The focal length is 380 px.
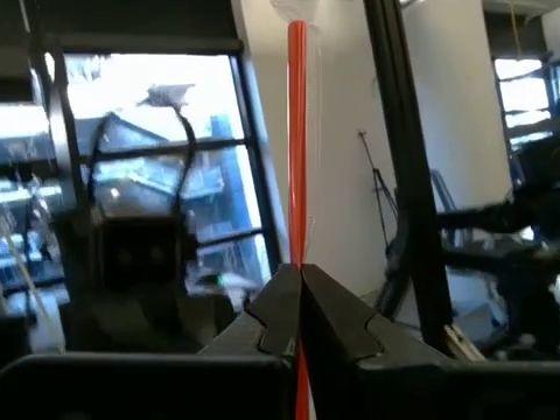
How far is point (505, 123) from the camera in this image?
399.2cm

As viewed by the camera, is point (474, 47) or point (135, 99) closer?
point (135, 99)

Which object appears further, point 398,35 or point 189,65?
point 189,65

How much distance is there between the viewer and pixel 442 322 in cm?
46.4

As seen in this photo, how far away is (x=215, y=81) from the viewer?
10.459ft

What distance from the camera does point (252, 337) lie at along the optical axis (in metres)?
0.06

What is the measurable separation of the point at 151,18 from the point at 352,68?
1836mm

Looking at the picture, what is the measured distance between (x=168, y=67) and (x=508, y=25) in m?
3.60

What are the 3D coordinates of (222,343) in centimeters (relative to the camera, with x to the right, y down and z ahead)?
(-1.0, 2.2, 6.1)

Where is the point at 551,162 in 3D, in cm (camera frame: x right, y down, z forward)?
(38.9, -6.8, 55.6)

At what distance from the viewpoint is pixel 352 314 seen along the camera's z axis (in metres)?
0.07

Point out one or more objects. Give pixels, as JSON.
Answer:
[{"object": "thin red plastic straw-like utensil", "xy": [296, 128]}]

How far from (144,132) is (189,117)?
1.294ft

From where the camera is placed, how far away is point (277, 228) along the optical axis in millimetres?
3248

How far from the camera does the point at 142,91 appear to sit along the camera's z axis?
2.95 metres

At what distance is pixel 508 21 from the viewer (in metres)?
4.12

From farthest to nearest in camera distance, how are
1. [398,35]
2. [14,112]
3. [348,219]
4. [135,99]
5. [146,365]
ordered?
[348,219] > [135,99] > [14,112] > [398,35] > [146,365]

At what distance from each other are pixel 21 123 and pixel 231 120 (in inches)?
61.19
